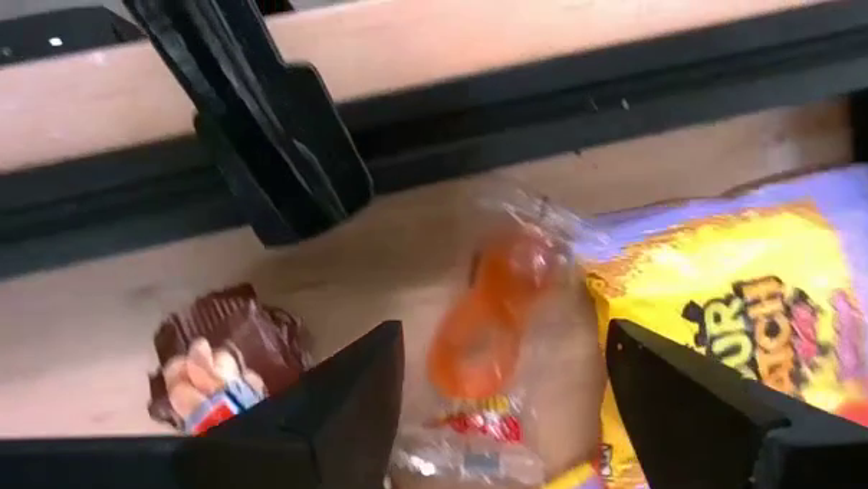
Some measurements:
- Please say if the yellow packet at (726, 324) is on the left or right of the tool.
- Right.
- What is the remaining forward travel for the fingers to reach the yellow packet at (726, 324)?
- 0.8 cm.
